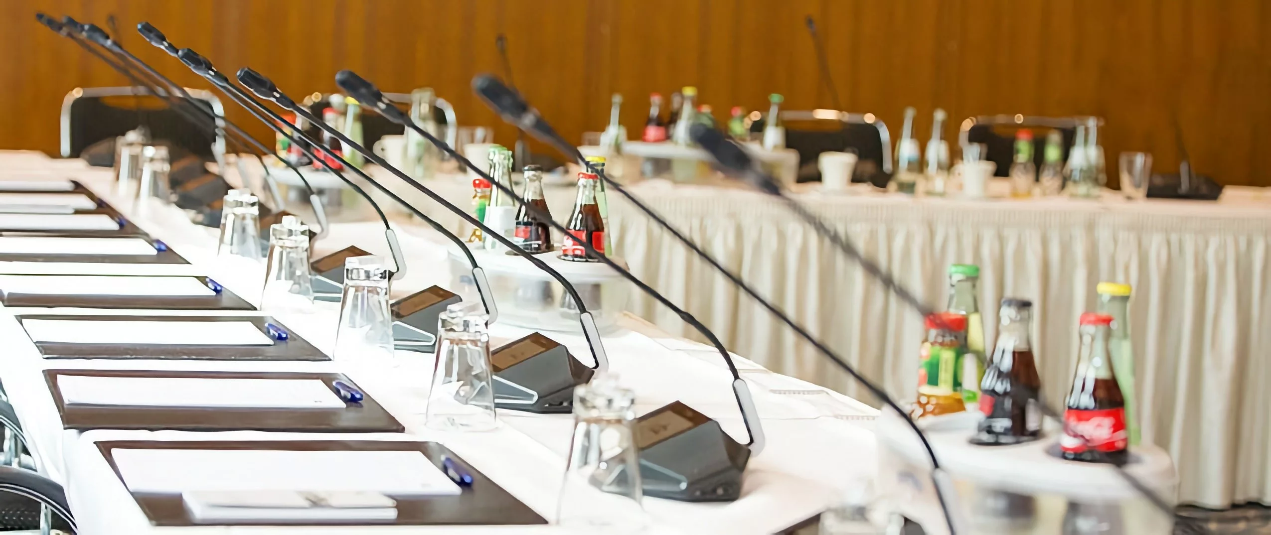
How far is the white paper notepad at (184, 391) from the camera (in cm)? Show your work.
Endpoints: (60, 390), (334, 393)
Actual size: about 30.3 cm
Apparent size = sqrt((334 - 60)^2 + (393 - 390)^2) = 274 px
Focal length: about 3220 px
Distance = focal length * actual size / apparent size = 3220 * 30.3 / 274 = 356.1 cm
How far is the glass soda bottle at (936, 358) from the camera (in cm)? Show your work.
Endpoints: (940, 312), (939, 415)
Actual size: about 10.8 cm
Apparent size = sqrt((940 - 939)^2 + (415 - 312)^2) = 103 px
Distance = focal length * actual size / apparent size = 3220 * 10.8 / 103 = 337.6 cm
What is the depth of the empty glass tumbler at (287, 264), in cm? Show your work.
Endpoints: (288, 215), (288, 312)
Actual size: about 12.5 cm
Apparent size = 312 - 215 = 97 px
Distance = focal length * actual size / apparent size = 3220 * 12.5 / 97 = 414.9 cm
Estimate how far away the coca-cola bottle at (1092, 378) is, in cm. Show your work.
Endpoints: (1094, 312), (1089, 462)
Actual size: about 14.8 cm
Apparent size = sqrt((1094 - 1089)^2 + (462 - 312)^2) = 150 px
Distance = focal length * actual size / apparent size = 3220 * 14.8 / 150 = 317.7 cm
